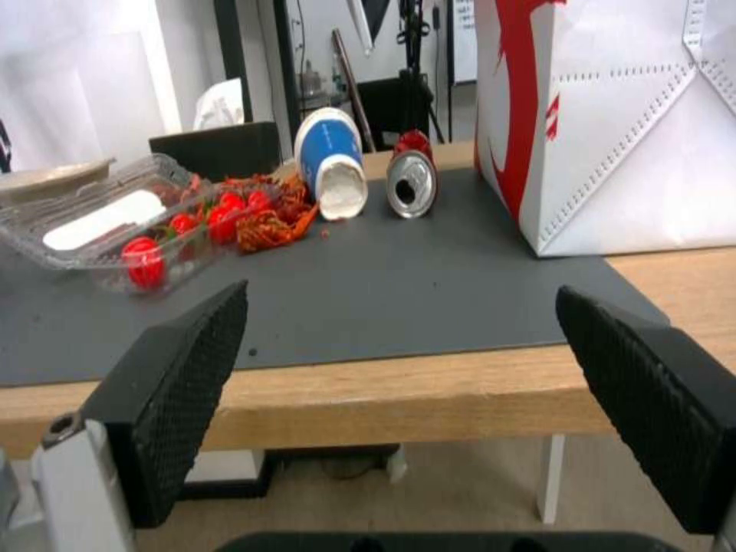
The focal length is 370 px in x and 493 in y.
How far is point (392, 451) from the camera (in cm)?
113.8
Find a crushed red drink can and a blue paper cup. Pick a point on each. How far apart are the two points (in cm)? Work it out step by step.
Crushed red drink can: pixel (412, 182), depth: about 39.9 cm
Blue paper cup: pixel (328, 148), depth: about 42.9 cm
Gap in the image plane: about 10.0 cm
Depth gap = 42.9 - 39.9 = 3.0 cm
Total distance = sqrt(gap in the image plane^2 + depth gap^2) = sqrt(10.0^2 + 3.0^2) = 10.4 cm
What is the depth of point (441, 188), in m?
0.49
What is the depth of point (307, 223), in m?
0.38
